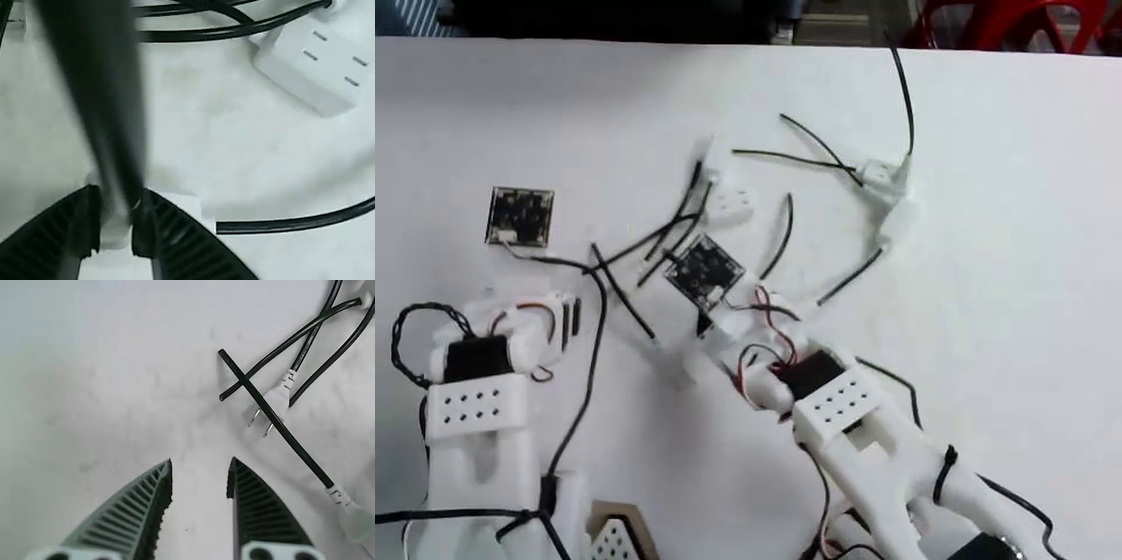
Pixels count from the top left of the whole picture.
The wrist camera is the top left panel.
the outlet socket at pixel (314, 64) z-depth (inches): 7.9
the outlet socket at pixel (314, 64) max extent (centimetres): 4.9
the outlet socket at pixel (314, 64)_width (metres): 0.034
